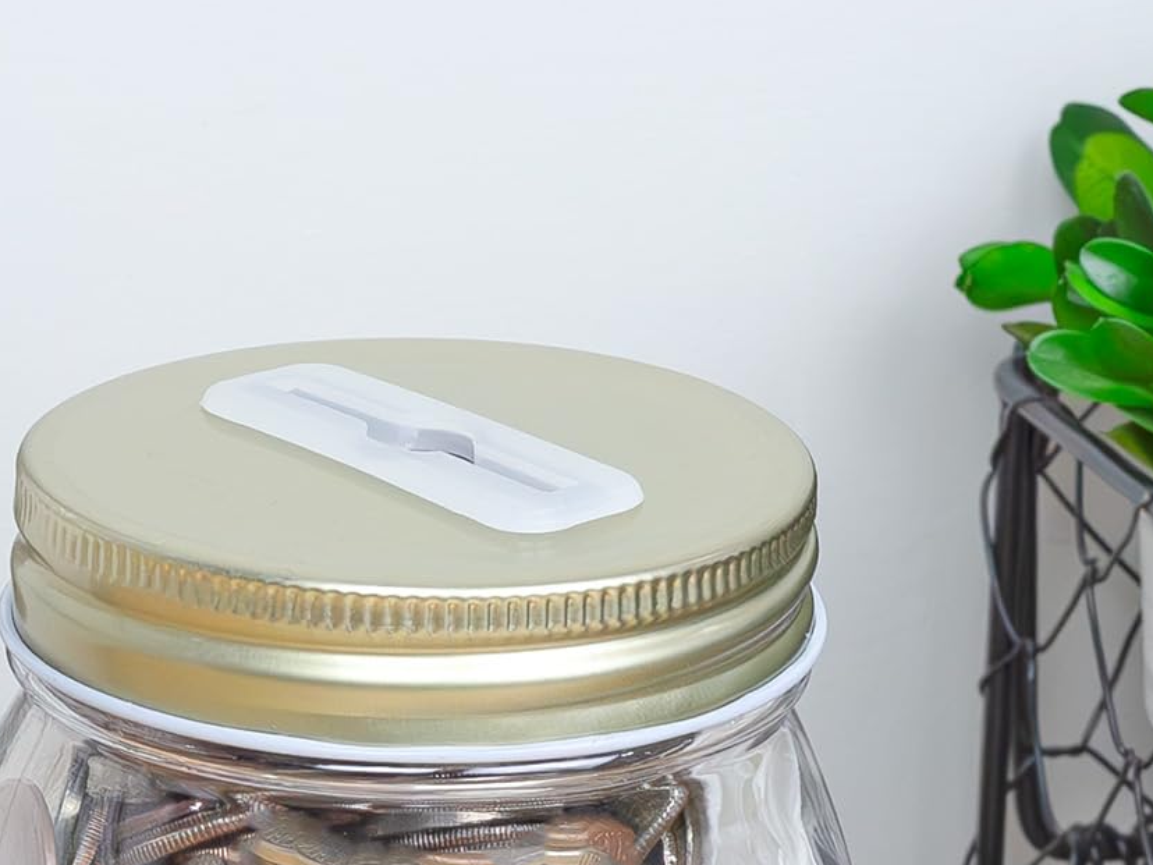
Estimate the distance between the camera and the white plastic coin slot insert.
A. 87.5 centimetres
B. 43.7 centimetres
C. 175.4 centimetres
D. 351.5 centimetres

B. 43.7 centimetres

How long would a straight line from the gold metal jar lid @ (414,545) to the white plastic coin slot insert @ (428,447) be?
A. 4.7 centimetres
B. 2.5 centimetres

B. 2.5 centimetres

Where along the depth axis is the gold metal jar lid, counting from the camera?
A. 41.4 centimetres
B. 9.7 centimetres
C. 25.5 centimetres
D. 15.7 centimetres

A. 41.4 centimetres

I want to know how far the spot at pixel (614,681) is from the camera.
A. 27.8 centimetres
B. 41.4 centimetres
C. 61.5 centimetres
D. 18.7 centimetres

B. 41.4 centimetres

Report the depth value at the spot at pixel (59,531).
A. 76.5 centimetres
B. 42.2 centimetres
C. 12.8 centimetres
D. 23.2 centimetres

B. 42.2 centimetres

